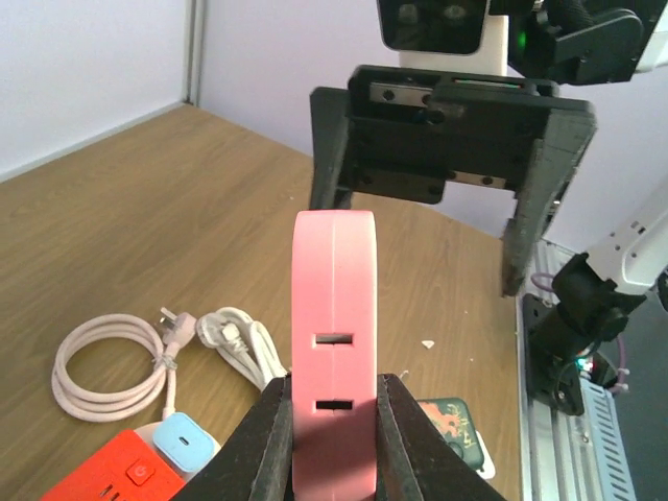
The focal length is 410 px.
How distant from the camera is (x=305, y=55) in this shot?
0.760 metres

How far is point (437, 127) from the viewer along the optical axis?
0.651 ft

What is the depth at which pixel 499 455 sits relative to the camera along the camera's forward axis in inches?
16.85

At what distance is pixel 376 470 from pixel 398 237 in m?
0.617

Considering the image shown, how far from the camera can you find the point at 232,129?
2.635 feet

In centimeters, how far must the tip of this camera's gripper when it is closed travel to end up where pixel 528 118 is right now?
15.5

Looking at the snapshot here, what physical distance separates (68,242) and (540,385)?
598 millimetres

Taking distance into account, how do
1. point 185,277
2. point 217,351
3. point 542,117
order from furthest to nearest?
1. point 185,277
2. point 217,351
3. point 542,117

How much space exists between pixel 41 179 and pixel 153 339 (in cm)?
32.3

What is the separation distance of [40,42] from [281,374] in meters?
0.524

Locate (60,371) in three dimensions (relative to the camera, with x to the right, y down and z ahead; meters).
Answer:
(-0.233, 0.099, 0.347)

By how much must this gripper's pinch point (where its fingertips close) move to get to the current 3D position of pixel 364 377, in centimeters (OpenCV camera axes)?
(0.5, -1.1, -1.7)

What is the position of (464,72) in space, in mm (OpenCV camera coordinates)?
(65, -90, 201)

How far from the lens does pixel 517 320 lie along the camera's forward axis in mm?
606

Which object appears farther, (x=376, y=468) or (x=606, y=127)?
(x=606, y=127)

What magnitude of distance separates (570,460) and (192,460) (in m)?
0.406

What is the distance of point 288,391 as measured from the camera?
88 millimetres

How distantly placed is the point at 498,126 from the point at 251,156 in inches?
24.12

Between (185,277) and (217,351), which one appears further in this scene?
(185,277)

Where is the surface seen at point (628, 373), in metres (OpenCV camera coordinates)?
(0.418, 0.167, 0.571)

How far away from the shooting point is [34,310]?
0.404m

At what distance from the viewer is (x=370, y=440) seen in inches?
3.05

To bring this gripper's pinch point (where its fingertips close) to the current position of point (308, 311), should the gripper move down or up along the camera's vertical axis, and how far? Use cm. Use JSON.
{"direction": "up", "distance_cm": 2.3}

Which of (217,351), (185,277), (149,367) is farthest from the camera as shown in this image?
(185,277)

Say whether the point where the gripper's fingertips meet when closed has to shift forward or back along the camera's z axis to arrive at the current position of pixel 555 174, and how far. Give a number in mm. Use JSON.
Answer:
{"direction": "forward", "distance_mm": 66}

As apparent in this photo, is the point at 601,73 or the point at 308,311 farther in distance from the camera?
the point at 601,73

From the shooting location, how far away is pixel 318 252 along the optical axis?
79mm
